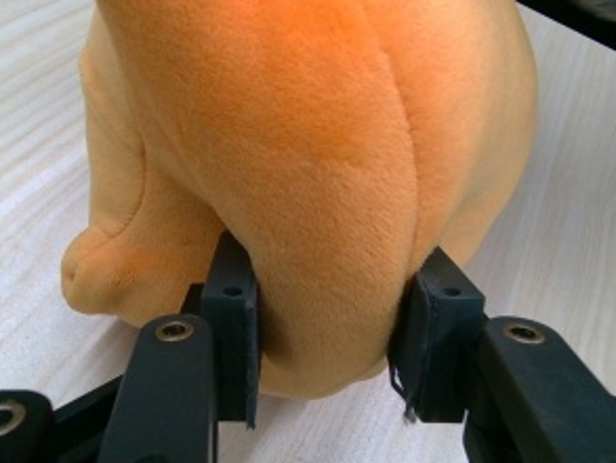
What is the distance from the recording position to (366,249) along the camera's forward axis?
0.246 feet

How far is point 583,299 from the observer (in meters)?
0.20

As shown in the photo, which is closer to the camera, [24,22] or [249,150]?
[249,150]

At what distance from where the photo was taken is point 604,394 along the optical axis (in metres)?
0.06

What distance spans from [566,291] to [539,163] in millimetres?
81

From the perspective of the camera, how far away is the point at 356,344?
85 millimetres

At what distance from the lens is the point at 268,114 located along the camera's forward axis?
0.221 feet

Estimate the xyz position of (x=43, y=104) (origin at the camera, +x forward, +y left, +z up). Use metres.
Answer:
(0.186, 0.112, 0.054)

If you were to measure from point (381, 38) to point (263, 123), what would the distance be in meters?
0.02

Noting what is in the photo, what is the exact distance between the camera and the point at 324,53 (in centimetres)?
6.6

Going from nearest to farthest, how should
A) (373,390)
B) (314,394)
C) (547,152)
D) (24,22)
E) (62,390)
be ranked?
1. (314,394)
2. (62,390)
3. (373,390)
4. (24,22)
5. (547,152)

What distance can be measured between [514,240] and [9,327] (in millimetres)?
203

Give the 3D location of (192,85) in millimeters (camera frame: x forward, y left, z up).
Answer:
(66, 17, 21)

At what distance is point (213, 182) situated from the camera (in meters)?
0.07

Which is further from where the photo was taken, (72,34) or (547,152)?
(547,152)

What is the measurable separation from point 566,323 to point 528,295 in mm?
18

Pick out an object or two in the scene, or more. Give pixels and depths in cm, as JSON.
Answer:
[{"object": "plush toy", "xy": [310, 144], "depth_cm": 6.9}]

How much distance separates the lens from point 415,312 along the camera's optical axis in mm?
82
